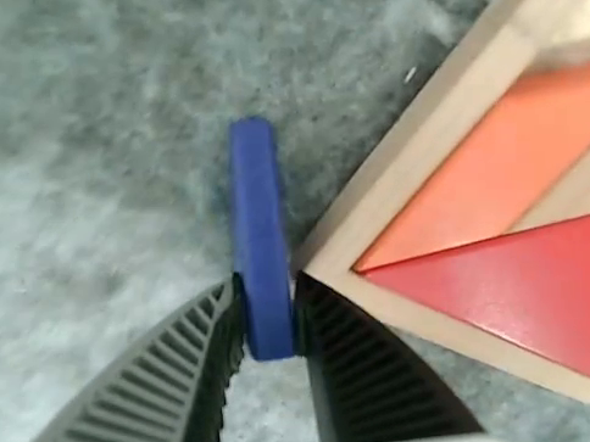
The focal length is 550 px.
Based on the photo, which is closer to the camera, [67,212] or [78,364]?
[67,212]

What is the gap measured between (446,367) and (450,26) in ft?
0.323

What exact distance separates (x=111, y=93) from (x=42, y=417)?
0.106m

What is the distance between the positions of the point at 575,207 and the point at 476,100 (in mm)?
39

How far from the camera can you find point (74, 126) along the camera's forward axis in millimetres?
104

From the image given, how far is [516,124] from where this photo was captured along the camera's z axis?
10.6 centimetres

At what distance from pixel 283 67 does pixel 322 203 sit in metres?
0.032

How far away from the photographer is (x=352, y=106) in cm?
10.9

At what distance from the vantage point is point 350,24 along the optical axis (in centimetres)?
9.9

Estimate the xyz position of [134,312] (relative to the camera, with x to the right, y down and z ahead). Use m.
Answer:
(-0.039, 0.022, 0.135)

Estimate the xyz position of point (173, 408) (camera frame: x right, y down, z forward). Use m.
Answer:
(-0.019, 0.030, 0.088)

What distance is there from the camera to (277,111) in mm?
107

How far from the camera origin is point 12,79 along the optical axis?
9.8 cm

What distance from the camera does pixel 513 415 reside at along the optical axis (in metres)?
0.185

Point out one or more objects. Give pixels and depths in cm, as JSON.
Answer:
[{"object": "tray", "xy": [449, 112], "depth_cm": 10.3}]

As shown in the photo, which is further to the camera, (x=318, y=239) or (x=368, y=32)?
(x=318, y=239)

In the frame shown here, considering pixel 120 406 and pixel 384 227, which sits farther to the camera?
pixel 384 227

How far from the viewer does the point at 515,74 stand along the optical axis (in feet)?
0.335
